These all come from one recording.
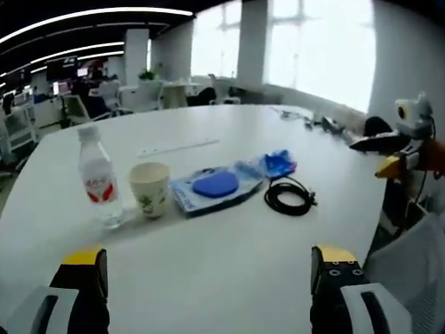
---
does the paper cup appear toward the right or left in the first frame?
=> left
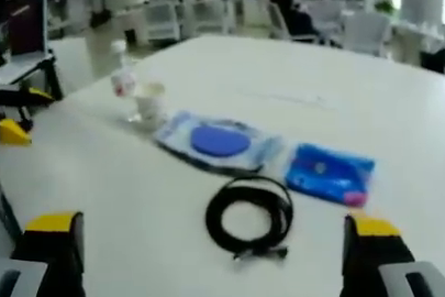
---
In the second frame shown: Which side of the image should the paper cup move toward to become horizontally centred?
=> right
